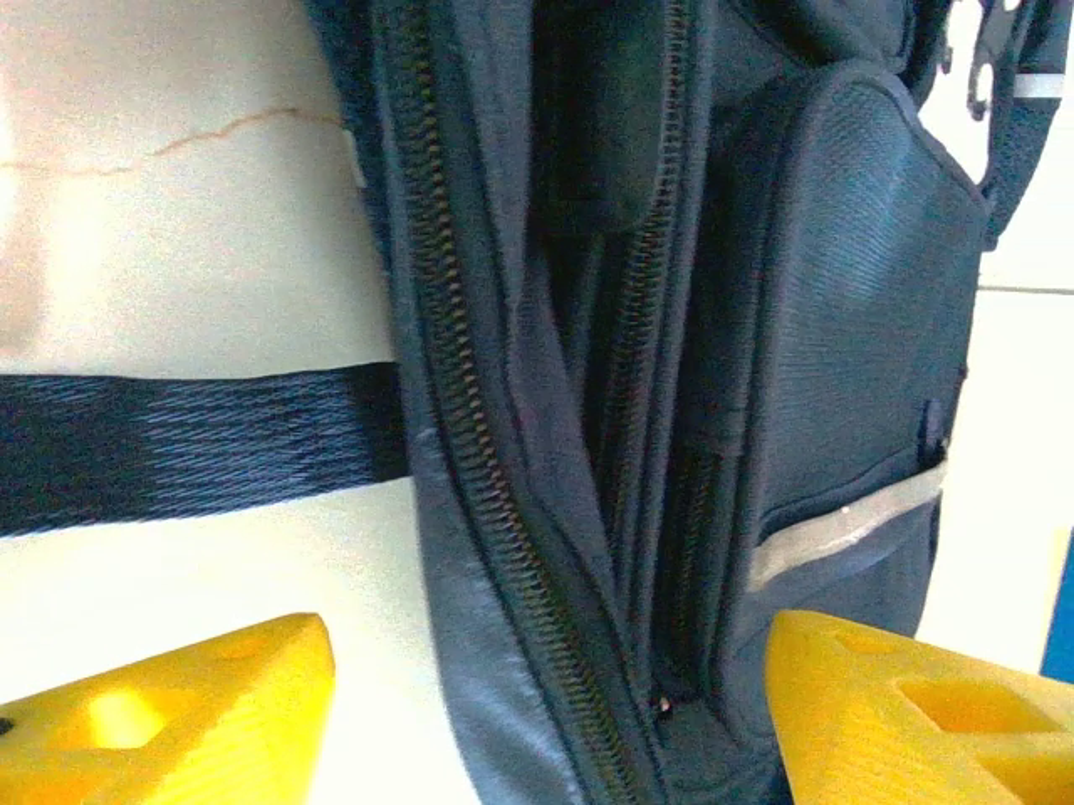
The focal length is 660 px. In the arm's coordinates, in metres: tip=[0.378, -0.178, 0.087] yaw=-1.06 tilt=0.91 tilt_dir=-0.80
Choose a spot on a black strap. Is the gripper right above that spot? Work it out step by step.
Black strap: pixel (187, 443)
Where the gripper would land: (289, 523)
Gap right in the picture ≈ -0.020 m
Gap up in the picture ≈ 0.024 m
Picture right, in the arm's axes = (cos(yaw), sin(yaw)) = (cos(-1.06), sin(-1.06)) = (0.489, -0.872)
Picture up, in the arm's axes = (-sin(yaw), cos(yaw)) = (0.872, 0.489)
Move = gap right · picture right + gap up · picture up = -0.020 · (0.489, -0.872) + 0.024 · (0.872, 0.489) = (0.011, 0.029) m
Target = tip + move = (0.378, -0.178) + (0.011, 0.029) = (0.389, -0.149) m
Length of the move = √(0.011² + 0.029²) = 0.031 m
Lined up (within 0.02 m)? 0.031 ≥ 0.02, so no
